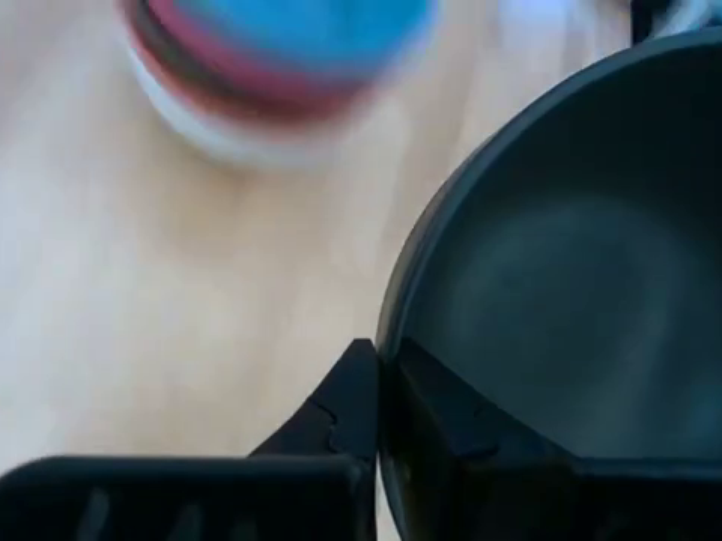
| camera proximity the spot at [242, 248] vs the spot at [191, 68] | spot at [191, 68] |
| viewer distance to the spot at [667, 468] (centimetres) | 3.6 |
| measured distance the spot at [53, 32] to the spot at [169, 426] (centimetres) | 24.8 |
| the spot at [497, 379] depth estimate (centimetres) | 13.9 |
